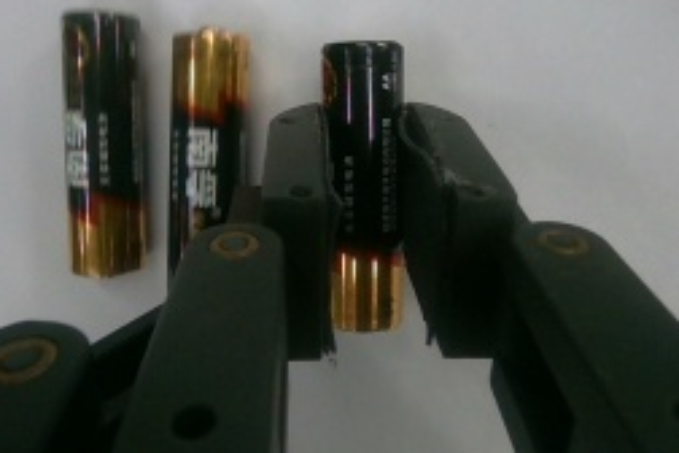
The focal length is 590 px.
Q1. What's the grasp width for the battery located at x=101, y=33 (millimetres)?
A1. 14

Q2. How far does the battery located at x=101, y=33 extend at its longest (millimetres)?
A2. 50

